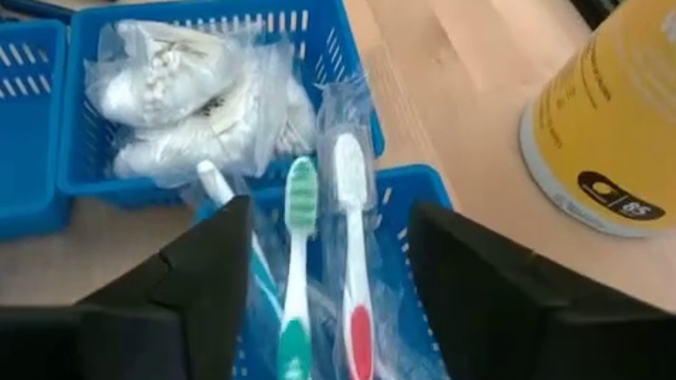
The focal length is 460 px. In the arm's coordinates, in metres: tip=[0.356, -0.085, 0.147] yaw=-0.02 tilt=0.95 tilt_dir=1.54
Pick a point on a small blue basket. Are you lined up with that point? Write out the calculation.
Small blue basket: pixel (301, 13)
Going straight down, the gripper lands at: (306, 299)
Error right in the picture ≈ 0.001 m
Error up in the picture ≈ 0.162 m
Picture right, in the arm's axes = (cos(yaw), sin(yaw)) = (cos(-0.02), sin(-0.02)) = (1.000, -0.020)
Picture up, in the arm's axes = (-sin(yaw), cos(yaw)) = (0.020, 1.000)
Move = error right × picture right + error up × picture up = 0.001 × (1.000, -0.020) + 0.162 × (0.020, 1.000) = (0.004, 0.162) m
Target = tip + move = (0.356, -0.085) + (0.004, 0.162) = (0.360, 0.077) m
Distance to move = √(0.004² + 0.162²) = 0.162 m
Lined up (within 0.02 m)? 0.162 ≥ 0.02, so no
